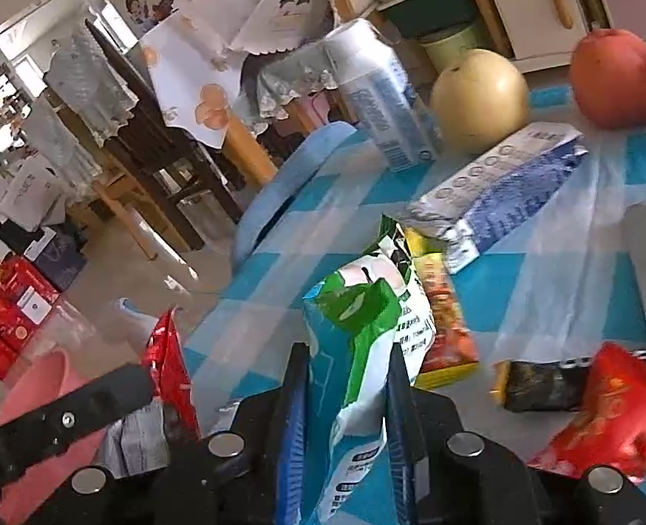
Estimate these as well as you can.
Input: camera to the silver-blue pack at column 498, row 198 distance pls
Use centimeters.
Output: Approximately 25.2 centimeters.
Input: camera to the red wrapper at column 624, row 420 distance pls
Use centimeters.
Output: Approximately 12.6 centimeters.
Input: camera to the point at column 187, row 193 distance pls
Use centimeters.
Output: Approximately 163.0 centimeters.
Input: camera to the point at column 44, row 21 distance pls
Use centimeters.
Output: Approximately 359.1 centimeters.
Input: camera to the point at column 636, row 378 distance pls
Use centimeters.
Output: Approximately 13.1 centimeters.
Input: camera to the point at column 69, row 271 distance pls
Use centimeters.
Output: Approximately 285.9 centimeters.
